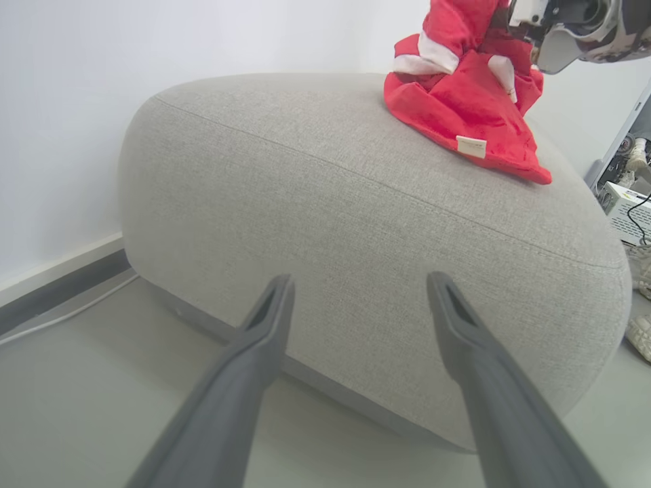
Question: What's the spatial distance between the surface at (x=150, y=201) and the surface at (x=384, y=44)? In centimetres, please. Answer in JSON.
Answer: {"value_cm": 110.7}

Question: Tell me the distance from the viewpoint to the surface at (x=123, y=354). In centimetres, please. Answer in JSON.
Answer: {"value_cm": 51.7}

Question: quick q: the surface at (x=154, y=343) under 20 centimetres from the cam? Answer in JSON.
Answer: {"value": false}

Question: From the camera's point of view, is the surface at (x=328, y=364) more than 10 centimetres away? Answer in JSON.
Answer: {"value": true}

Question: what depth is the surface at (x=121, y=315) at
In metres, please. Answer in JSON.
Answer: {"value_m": 0.579}

